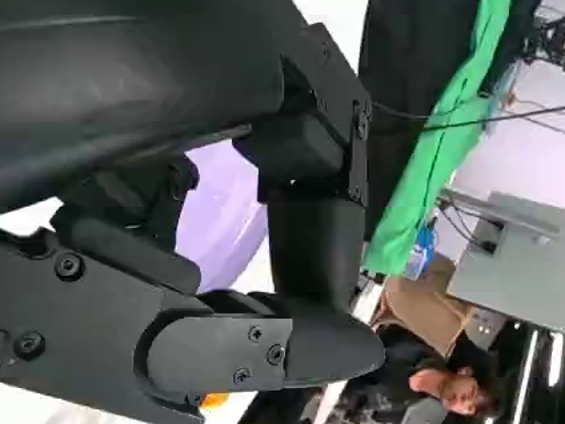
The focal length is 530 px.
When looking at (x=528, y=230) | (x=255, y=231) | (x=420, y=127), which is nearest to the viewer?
(x=255, y=231)

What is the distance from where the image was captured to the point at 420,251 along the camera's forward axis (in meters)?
1.379

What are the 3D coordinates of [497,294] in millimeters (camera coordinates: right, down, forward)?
(547, 210, 1313)

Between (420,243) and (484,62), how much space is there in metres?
0.591

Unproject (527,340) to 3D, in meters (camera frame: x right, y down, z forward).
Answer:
(2.537, 1.340, 5.298)

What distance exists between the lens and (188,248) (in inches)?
16.40

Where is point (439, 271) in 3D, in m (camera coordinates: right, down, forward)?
(0.445, 0.171, 1.480)

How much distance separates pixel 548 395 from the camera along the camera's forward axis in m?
4.767

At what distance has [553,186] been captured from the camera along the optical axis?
7.080ft

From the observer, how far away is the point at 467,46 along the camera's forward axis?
76.8 centimetres

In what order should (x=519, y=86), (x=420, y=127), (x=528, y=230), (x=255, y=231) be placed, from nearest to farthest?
(x=255, y=231) → (x=420, y=127) → (x=528, y=230) → (x=519, y=86)

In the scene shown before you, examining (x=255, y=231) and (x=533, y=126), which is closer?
(x=255, y=231)

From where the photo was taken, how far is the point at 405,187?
0.937m

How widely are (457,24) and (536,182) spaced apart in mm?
1650

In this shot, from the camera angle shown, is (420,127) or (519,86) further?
(519,86)

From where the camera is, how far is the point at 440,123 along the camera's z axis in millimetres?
859

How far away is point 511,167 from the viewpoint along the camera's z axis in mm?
2204

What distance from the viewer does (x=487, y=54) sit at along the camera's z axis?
911 millimetres

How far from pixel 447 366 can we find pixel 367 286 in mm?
991

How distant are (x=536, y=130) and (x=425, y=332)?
3.839 feet

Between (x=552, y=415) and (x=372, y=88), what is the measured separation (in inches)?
189.48

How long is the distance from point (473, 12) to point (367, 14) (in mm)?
154

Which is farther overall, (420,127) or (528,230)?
(528,230)
